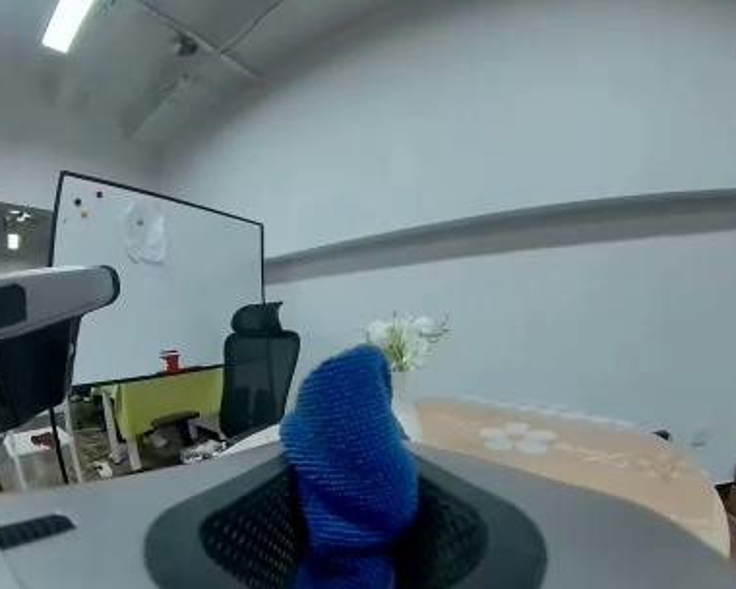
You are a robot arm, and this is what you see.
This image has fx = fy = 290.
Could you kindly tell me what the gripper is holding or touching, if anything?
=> A blue cloth
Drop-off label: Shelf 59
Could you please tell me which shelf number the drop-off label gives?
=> The label gives shelf 59.
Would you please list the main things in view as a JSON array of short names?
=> ["blue cloth", "whiteboard", "black office chair", "white flowers", "white vase", "green-covered table", "red container", "peach table with floral pattern", "ceiling light"]
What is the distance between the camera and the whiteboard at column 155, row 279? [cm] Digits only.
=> 119.7
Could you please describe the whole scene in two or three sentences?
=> The photo shows a room with pale walls, where a blue knitted-looking cloth stands out at the front against the grey and black robot hardware. Behind it are a framed whiteboard, a black office chair, a table with a green cover and a red container, and a peach-coloured table with a floral pattern. White flowers stand in a white vase near the peach table.
